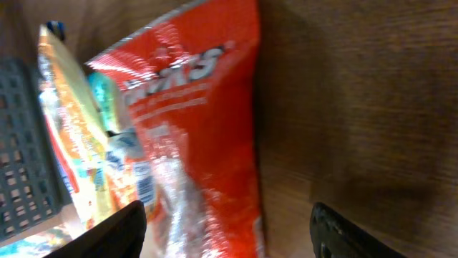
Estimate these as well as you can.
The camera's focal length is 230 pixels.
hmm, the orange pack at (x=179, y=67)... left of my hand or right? The orange pack at (x=179, y=67) is positioned to the gripper's left.
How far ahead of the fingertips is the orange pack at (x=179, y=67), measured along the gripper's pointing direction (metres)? Depth-wise, along the approach, the orange pack at (x=179, y=67) lies in front of the fingers by 0.043 m.
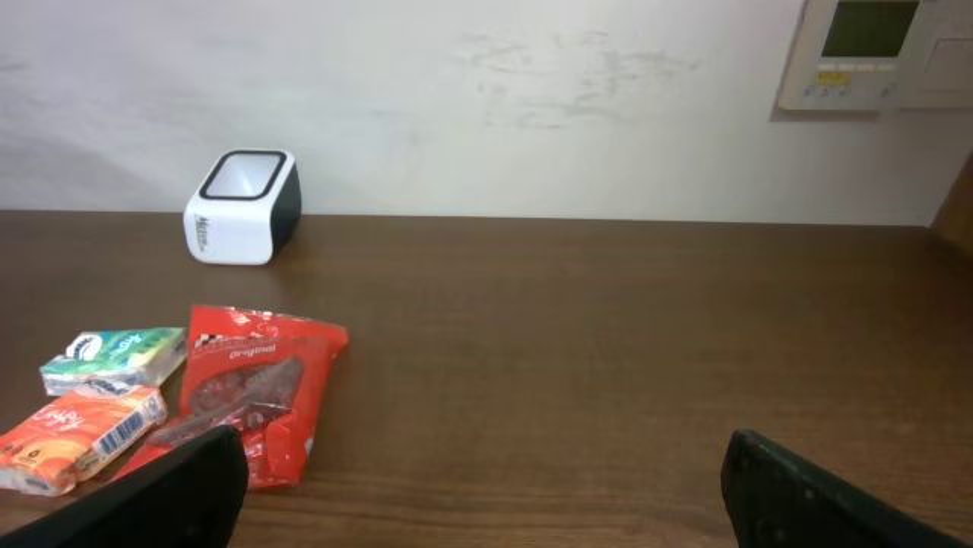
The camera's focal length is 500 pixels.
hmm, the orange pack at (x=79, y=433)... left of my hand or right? The orange pack at (x=79, y=433) is positioned to the gripper's left.
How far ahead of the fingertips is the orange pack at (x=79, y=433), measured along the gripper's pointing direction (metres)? Depth-wise, along the approach, the orange pack at (x=79, y=433) lies in front of the fingers by 0.140 m.
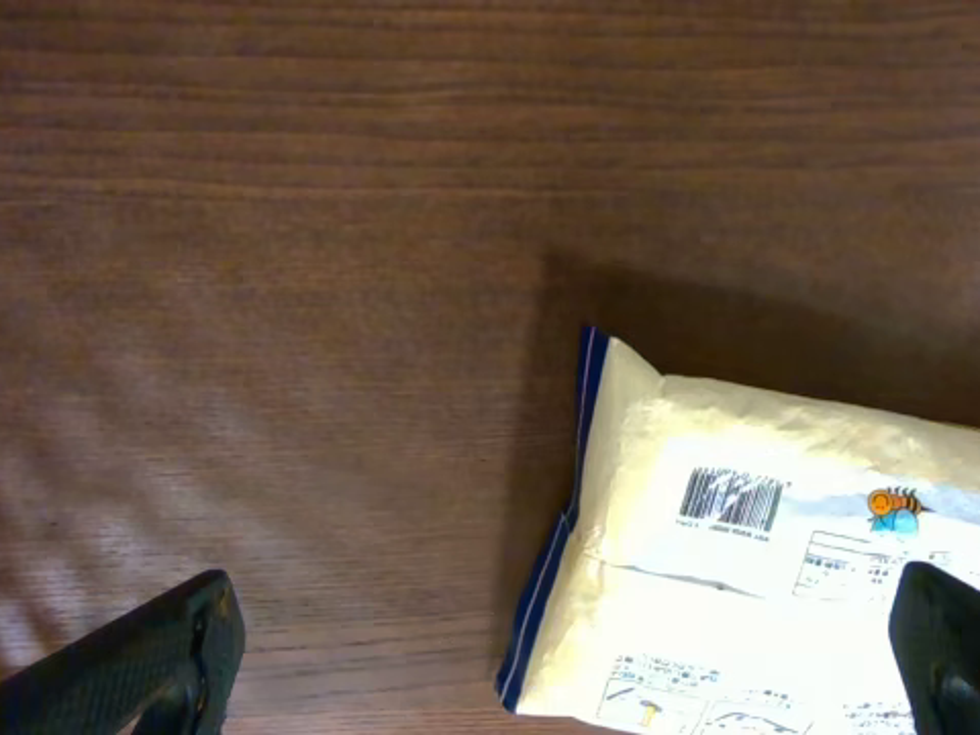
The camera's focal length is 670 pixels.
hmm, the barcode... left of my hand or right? The barcode is positioned to the gripper's right.
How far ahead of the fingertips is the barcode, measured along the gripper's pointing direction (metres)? Depth-wise, along the approach, the barcode lies in front of the fingers by 0.071 m.
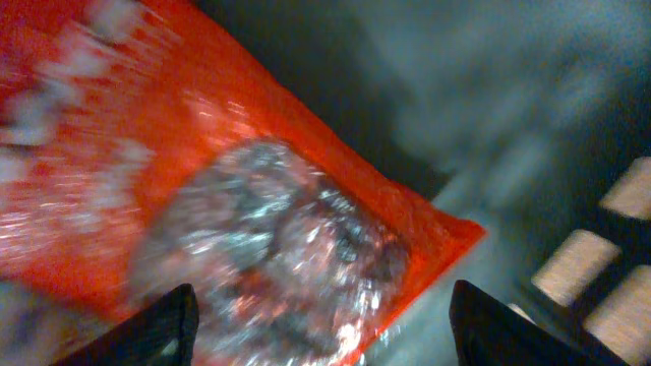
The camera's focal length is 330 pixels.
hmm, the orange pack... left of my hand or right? The orange pack is positioned to the gripper's left.
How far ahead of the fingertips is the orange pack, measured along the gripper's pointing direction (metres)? Depth-wise, along the approach, the orange pack lies in front of the fingers by 0.044 m.
